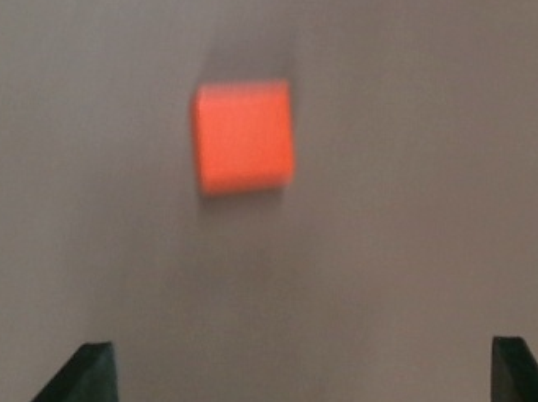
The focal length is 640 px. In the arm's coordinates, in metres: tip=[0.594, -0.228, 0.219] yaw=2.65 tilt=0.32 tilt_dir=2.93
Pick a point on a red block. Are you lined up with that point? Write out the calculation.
Red block: at (241, 120)
Going straight down, the gripper lands at: (217, 217)
Gap right in the image ≈ 0.010 m
Gap up in the image ≈ 0.058 m
Image right, in the arm's axes = (cos(yaw), sin(yaw)) = (cos(2.65), sin(2.65)) = (-0.882, 0.472)
Image up, in the arm's axes = (-sin(yaw), cos(yaw)) = (-0.472, -0.882)
Move = gap right * image right + gap up * image up = 0.010 * (-0.882, 0.472) + 0.058 * (-0.472, -0.882) = (-0.036, -0.046) m
Target = tip + move = (0.594, -0.228) + (-0.036, -0.046) = (0.558, -0.274) m
Length of the move = sqrt((-0.036)^2 + (-0.046)^2) = 0.058 m
Lined up (within 0.02 m)? 0.058 >= 0.02, so no
